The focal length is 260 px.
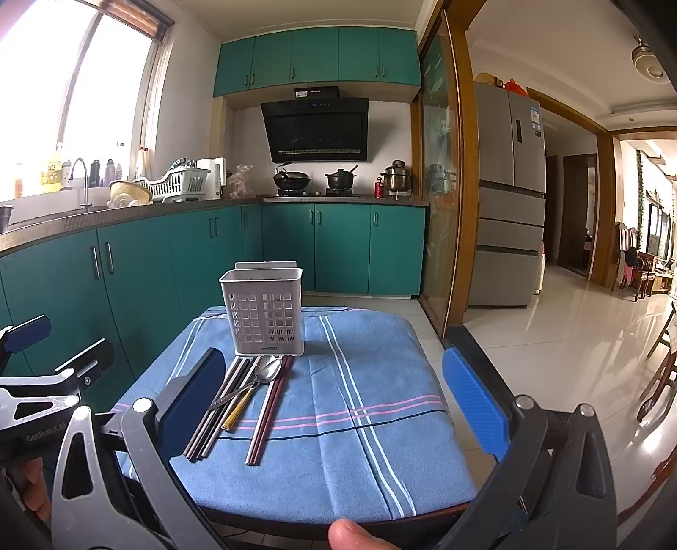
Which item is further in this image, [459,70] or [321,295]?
[321,295]

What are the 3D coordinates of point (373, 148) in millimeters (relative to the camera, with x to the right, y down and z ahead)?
(361, -1191, 2233)

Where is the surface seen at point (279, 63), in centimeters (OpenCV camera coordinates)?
(-47.0, -179.3, 163.1)

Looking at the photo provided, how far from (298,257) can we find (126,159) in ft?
4.86

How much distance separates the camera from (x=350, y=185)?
6.851 ft

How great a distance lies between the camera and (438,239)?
5.355 feet

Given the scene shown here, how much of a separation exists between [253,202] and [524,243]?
84.38 inches

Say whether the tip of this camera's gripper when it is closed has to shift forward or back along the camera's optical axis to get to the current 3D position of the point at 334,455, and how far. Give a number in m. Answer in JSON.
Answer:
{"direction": "forward", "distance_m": 0.139}

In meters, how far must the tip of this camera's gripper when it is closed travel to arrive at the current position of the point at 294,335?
0.36

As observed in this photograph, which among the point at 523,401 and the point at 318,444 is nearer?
the point at 523,401

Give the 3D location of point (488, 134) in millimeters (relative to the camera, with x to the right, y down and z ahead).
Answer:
(1143, -1047, 1486)

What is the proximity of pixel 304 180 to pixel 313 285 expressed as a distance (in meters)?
0.89

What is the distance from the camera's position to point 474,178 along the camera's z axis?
126.7 centimetres

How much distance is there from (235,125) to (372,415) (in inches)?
108.20

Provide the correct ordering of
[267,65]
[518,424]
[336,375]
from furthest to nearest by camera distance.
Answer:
[267,65] > [336,375] > [518,424]

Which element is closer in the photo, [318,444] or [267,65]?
[318,444]

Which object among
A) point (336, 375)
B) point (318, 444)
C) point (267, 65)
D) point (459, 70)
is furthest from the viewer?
point (267, 65)

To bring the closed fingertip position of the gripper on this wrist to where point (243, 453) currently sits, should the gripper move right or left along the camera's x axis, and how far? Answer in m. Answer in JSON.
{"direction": "left", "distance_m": 0.117}

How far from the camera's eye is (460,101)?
1.07m

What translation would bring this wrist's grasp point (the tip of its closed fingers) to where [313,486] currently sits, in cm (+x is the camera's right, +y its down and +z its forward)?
(-2.6, 20.2, 9.2)

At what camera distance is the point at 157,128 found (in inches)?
47.45

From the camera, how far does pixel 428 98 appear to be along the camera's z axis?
1.60m

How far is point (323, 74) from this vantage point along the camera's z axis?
165.8 cm

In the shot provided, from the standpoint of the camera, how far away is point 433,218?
1.79 metres

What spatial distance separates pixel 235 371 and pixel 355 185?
2197 millimetres

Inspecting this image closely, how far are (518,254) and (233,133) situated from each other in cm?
284.4

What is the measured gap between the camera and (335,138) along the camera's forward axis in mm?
2061
